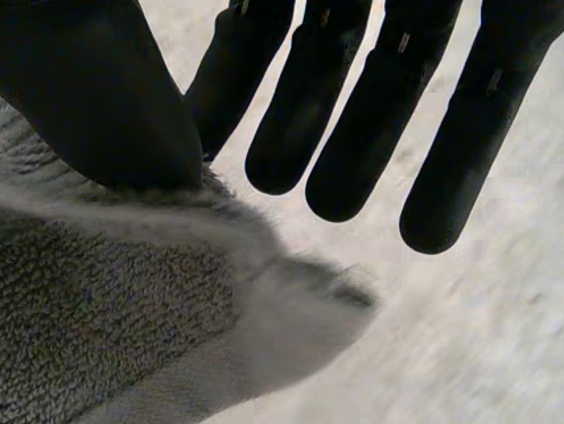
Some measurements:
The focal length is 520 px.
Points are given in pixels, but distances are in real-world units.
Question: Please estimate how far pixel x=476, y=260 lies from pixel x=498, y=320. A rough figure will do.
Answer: About 8 cm

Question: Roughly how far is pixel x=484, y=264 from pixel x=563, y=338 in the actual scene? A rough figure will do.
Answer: About 15 cm

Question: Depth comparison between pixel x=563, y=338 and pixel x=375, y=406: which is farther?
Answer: Pixel x=563, y=338

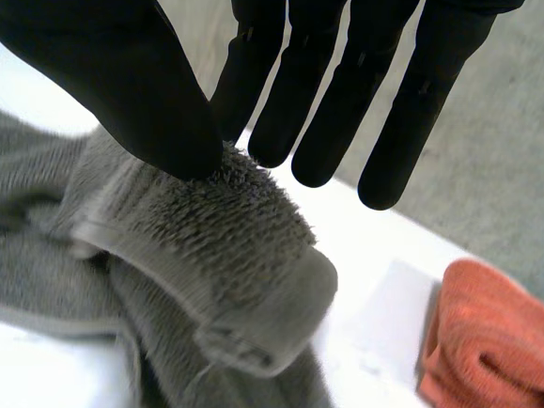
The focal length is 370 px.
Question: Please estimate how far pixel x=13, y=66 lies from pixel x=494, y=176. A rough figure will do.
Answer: About 70 cm

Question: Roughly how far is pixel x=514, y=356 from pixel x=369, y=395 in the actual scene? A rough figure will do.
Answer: About 9 cm

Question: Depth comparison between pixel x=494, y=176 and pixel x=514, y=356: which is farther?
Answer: Pixel x=494, y=176

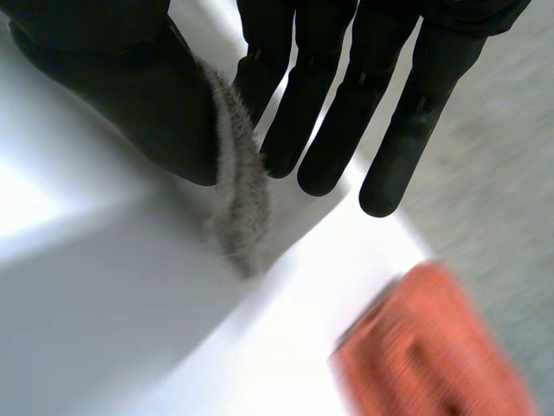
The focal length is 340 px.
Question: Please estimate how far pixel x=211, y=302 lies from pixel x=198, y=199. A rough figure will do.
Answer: About 7 cm

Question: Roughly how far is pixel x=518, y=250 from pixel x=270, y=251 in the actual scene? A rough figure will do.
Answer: About 44 cm

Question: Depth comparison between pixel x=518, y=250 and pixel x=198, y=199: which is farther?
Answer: Pixel x=518, y=250

